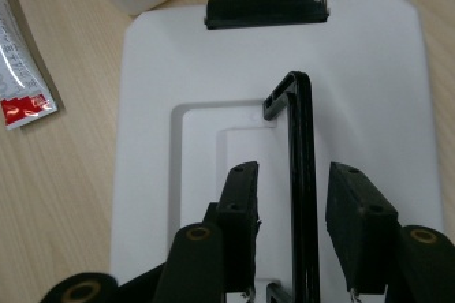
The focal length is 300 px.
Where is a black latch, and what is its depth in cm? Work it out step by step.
Position in the image: (232, 14)
Edge pixels: (207, 15), (328, 15)
Size in pixels = 328 - 207 = 121 px
True size: about 6.9 cm
Distance from the camera = focal length * true size / size in pixels = 300 * 6.9 / 121 = 17.1 cm
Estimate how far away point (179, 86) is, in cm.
17.0
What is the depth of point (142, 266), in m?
0.159
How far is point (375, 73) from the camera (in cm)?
16.2
